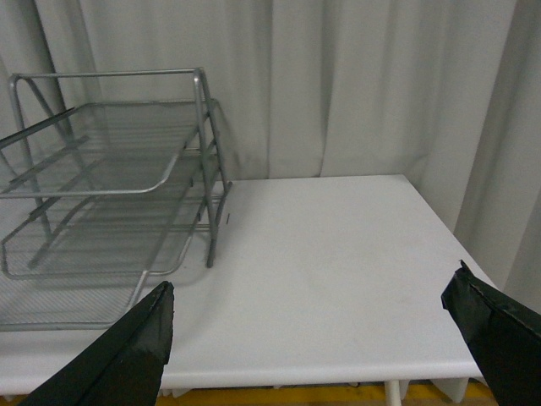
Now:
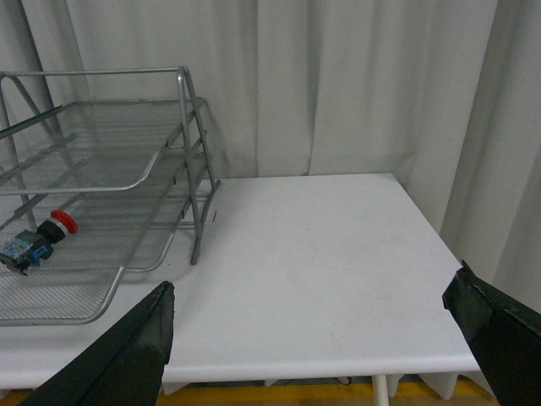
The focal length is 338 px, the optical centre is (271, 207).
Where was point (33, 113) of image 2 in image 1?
[46, 115]
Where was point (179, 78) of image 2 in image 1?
[196, 79]
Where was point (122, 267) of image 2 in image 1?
[145, 271]
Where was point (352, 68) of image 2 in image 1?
[367, 68]
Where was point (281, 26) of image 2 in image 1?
[296, 27]
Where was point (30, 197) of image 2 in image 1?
[43, 200]
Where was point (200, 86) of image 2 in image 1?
[213, 88]
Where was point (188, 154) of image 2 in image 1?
[204, 156]
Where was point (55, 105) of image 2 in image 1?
[67, 107]
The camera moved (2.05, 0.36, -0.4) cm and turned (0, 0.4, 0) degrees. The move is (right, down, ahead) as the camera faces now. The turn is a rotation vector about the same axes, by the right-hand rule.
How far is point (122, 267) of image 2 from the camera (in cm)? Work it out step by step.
Same point in image 1: (145, 271)
Lens distortion: small
Without the rotation = (145, 271) rotated by (0, -0.4, 0) degrees = (142, 271)
Disparity in x = 142 − 122 = 20 px
Pixels from centre = 142 − 271 = -129 px
Depth = (focal length × move right − pixels from centre × move ahead) ÷ disparity = (338 × 2.05 − (-129) × (-0.4)) ÷ 20 = (692.9 − 51.6) ÷ 20 = 641.3 ÷ 20 = 32.1 cm
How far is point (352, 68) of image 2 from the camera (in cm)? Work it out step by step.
Same point in image 1: (367, 68)
Lens distortion: small
Without the rotation = (367, 68) rotated by (0, -0.4, 0) degrees = (364, 68)
Disparity in x = 364 − 352 = 12 px
Pixels from centre = 364 − 271 = 93 px
Depth = (focal length × move right − pixels from centre × move ahead) ÷ disparity = (338 × 2.05 − 93 × (-0.4)) ÷ 12 = (692.9 − (-37.2)) ÷ 12 = 730.1 ÷ 12 = 60.8 cm
